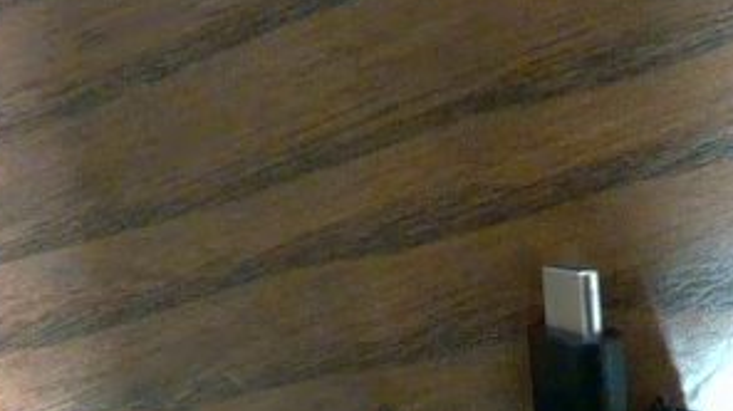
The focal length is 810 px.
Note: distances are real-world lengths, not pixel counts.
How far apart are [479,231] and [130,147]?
0.128 feet

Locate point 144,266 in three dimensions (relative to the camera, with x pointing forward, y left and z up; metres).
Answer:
(0.097, 0.024, -0.007)

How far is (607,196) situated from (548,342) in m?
0.017

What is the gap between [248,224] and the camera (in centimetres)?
9.3

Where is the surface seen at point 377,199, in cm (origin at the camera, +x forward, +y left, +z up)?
(9.0, -0.2, 0.1)

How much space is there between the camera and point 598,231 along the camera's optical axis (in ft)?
0.283

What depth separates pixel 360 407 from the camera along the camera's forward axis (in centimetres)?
9.7

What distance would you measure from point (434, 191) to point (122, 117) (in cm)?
3.4

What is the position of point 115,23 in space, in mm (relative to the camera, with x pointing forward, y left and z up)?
(90, 26, 19)

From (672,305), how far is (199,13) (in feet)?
0.198

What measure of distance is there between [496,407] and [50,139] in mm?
58

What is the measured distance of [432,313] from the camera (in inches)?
3.63

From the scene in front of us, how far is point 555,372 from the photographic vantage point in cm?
8.7

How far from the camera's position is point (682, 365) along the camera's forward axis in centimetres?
8.9

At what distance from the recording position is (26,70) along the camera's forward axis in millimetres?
93

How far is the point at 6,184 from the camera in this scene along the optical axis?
0.318 ft

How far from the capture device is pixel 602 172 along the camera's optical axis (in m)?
0.085

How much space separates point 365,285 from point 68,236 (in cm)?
3.4
